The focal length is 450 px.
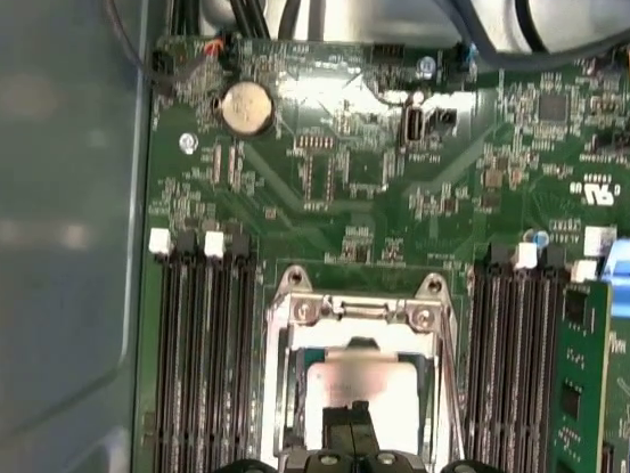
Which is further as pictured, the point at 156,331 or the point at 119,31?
the point at 156,331

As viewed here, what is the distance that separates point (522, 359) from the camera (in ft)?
0.578

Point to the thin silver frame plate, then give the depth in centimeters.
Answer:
(352,310), 17.6 centimeters

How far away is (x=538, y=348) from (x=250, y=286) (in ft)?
0.381

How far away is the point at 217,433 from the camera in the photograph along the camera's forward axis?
18.0cm

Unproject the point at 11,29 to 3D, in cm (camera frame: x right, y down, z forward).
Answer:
(-7.1, -4.8, 10.6)

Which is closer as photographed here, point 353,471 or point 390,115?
point 353,471

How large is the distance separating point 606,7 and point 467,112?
3.27 inches

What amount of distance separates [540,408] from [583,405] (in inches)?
0.91

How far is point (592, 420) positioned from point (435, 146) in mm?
113

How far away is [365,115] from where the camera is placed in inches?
7.18

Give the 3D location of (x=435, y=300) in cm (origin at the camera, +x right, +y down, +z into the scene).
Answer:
(4.7, 2.5, 17.6)

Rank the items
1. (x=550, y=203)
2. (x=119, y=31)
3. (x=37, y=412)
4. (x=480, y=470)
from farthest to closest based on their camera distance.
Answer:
1. (x=550, y=203)
2. (x=119, y=31)
3. (x=37, y=412)
4. (x=480, y=470)

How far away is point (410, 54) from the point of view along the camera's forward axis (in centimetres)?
18.2

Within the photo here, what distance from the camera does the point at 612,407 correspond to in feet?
0.586

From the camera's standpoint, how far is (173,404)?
18.1 cm

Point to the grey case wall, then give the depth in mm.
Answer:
[50,247], 127 mm

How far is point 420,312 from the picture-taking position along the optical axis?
0.575 feet

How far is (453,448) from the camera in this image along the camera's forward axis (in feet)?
0.584
